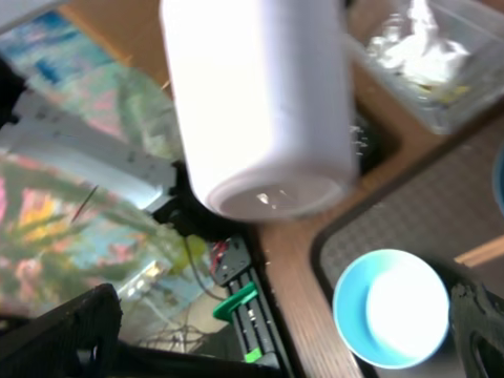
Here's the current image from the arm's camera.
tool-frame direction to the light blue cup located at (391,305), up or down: Down.
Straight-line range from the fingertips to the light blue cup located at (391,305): 345 millimeters.
